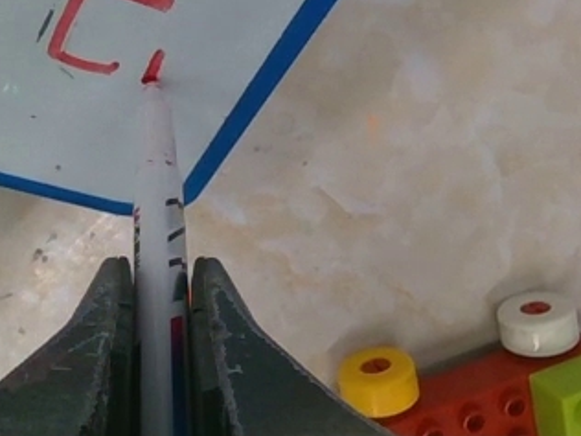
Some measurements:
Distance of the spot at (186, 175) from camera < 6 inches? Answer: Nope.
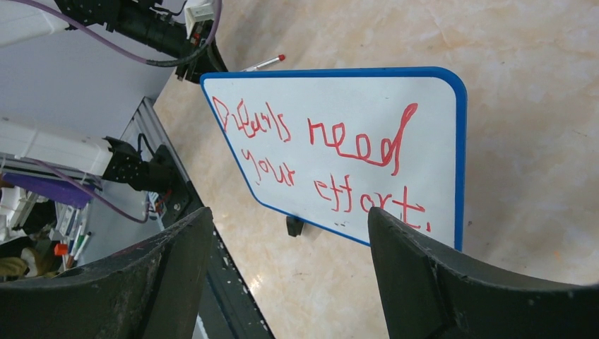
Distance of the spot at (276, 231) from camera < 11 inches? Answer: Nope.
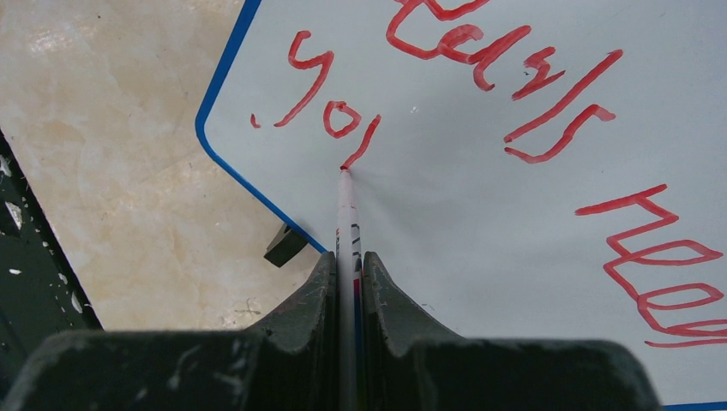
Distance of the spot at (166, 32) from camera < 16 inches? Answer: Yep.
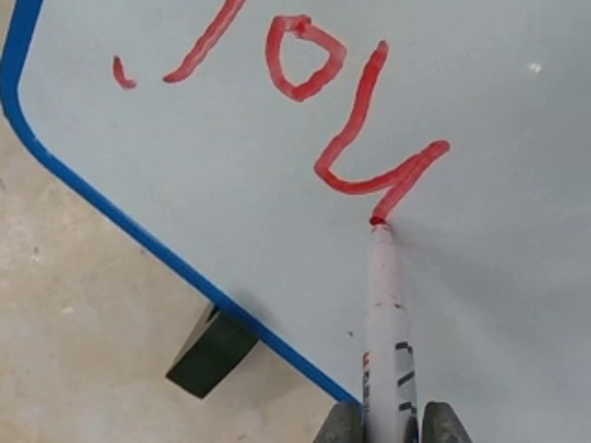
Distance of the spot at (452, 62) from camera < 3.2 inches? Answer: Nope.
